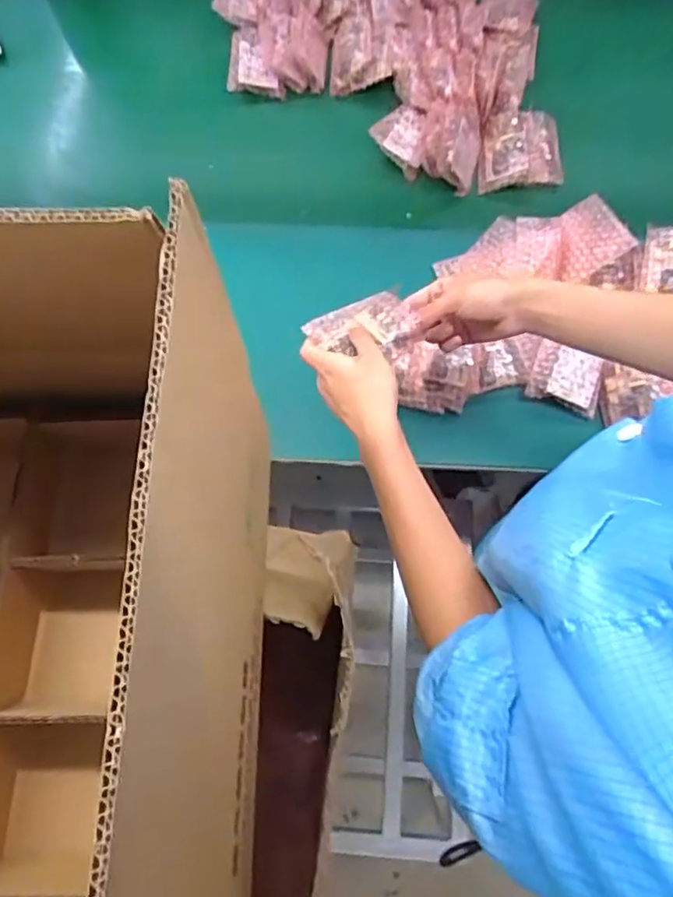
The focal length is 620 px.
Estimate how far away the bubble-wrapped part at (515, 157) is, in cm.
91.7
